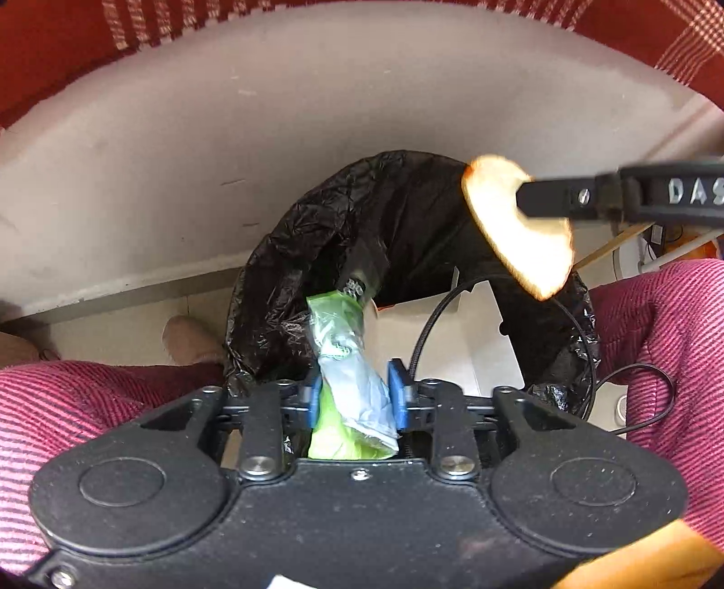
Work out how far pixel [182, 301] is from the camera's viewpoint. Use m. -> That's 0.582 m.
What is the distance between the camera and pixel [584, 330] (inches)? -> Looks like 9.1 in.
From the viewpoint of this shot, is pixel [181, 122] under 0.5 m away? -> yep
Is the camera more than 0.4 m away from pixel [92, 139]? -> nope
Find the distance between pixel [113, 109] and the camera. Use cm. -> 18.8 cm or so.
